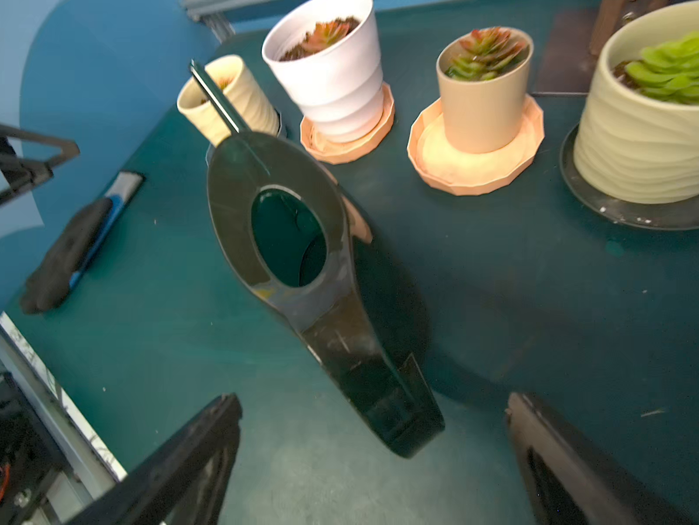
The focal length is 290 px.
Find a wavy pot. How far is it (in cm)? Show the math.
Location: (331, 82)
Opposite edges: (275, 76), (381, 65)
Size in the image = sqrt((381 - 275)^2 + (76 - 65)^2) = 107 px
Real size: about 12.2 cm
Distance from the camera = focal length * real size / size in the image = 290 * 12.2 / 107 = 33.1 cm
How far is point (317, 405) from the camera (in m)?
0.268
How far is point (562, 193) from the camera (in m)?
0.292
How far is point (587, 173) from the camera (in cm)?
26.6
